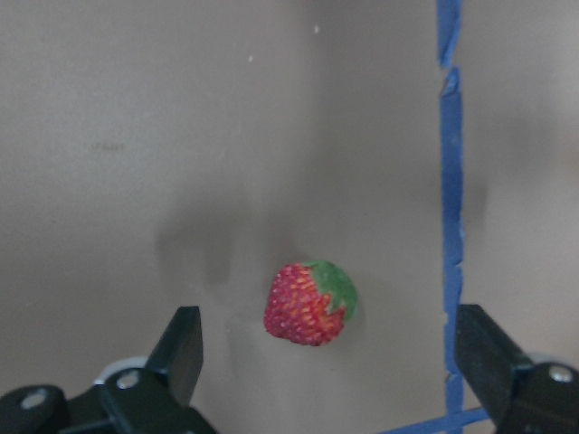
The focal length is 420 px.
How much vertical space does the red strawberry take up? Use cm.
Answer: 2.6 cm
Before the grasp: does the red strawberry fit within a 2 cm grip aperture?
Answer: no
